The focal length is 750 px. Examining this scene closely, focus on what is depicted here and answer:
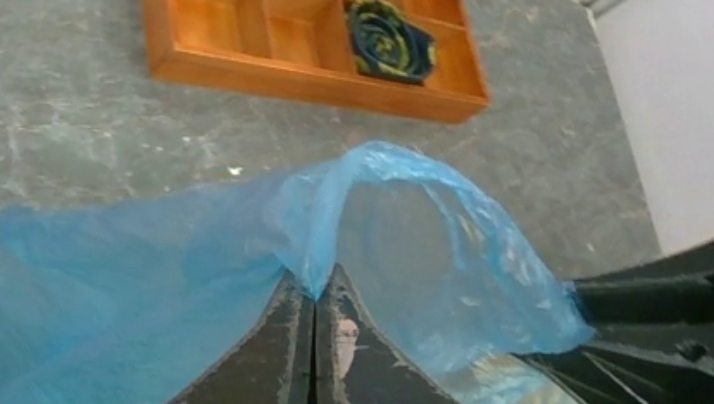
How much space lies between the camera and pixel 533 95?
897mm

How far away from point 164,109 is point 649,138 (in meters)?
0.697

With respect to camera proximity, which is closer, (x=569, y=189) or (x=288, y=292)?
(x=288, y=292)

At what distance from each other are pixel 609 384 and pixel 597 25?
88.5 centimetres

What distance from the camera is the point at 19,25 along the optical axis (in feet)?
1.718

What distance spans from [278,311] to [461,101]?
25.14 inches

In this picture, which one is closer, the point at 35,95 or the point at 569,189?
the point at 35,95

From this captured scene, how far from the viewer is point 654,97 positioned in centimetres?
101.6

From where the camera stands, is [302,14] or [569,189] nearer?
[302,14]

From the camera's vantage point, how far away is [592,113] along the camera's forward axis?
0.966 metres

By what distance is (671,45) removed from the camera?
39.55 inches

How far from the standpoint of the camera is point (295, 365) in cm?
9.4

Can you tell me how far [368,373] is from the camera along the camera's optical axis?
9.0 centimetres

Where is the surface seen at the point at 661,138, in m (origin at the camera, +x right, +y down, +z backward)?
(0.402, -0.084, -0.999)

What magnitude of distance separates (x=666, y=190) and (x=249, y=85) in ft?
2.032

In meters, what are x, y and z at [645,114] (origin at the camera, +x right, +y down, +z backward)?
(0.390, -0.118, -1.021)

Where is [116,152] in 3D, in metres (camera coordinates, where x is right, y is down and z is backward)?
(-0.176, -0.036, -0.535)

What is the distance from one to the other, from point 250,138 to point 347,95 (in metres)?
0.107

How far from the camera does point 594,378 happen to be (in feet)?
1.019

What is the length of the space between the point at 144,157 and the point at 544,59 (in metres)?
0.577

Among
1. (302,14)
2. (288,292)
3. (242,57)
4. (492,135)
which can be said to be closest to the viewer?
(288,292)

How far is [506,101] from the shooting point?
0.859 m

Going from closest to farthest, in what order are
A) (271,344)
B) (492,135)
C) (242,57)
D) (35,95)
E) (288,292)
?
(271,344) → (288,292) → (35,95) → (242,57) → (492,135)
